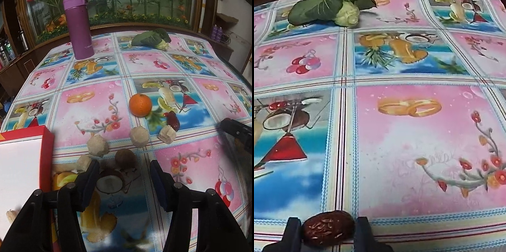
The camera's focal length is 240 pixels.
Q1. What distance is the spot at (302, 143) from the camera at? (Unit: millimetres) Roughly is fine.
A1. 169 mm

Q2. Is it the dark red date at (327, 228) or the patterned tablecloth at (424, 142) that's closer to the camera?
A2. the dark red date

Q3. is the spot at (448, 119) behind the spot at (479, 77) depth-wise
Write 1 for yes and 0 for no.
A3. 0

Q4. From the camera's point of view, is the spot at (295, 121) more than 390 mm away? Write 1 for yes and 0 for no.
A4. 0

